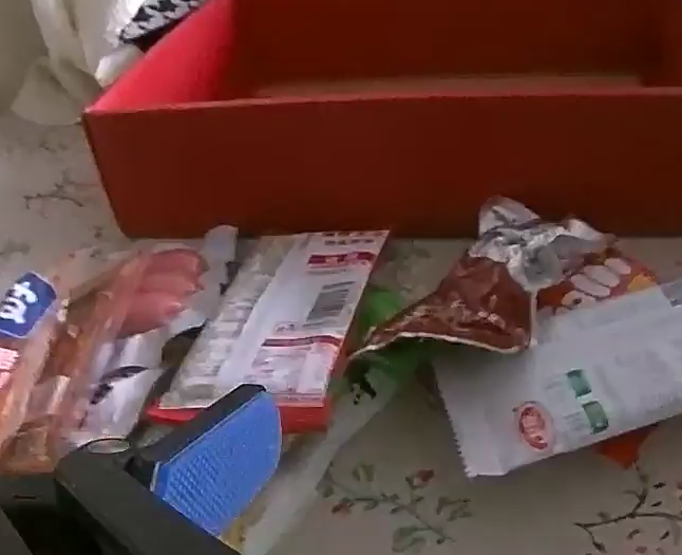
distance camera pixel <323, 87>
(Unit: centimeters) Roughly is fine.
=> approx. 50 cm
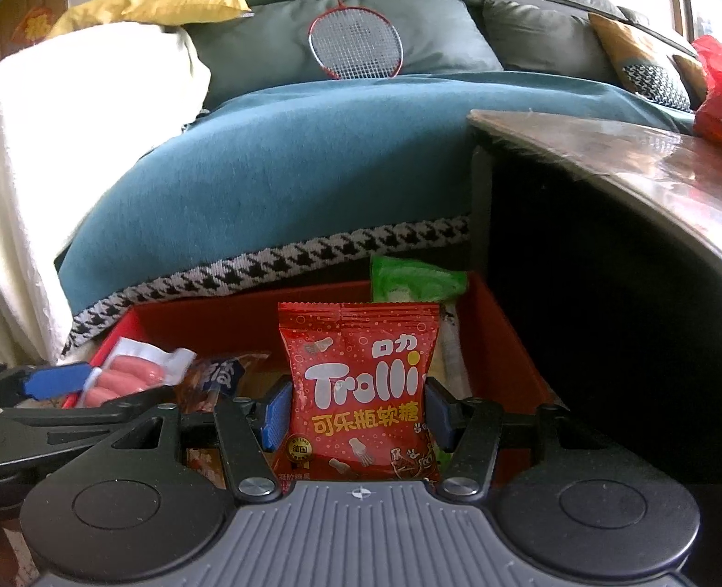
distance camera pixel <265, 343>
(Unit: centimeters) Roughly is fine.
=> approx. 25 cm
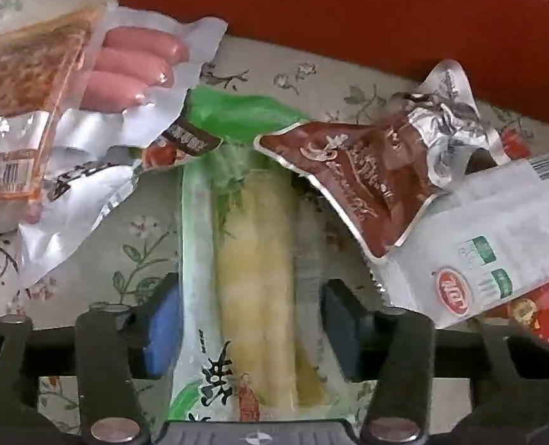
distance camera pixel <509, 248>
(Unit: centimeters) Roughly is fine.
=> approx. 16 cm
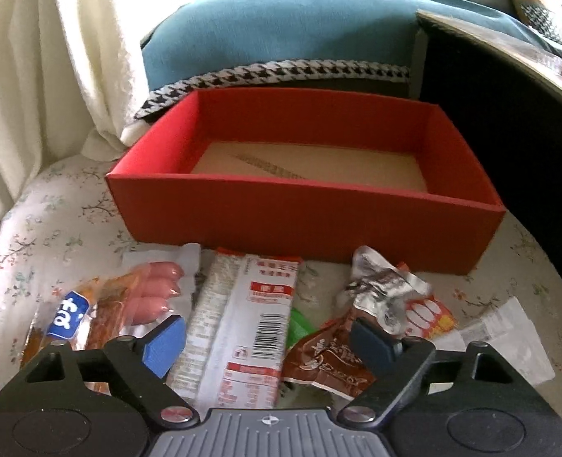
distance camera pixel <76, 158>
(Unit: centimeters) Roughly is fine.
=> approx. 37 cm
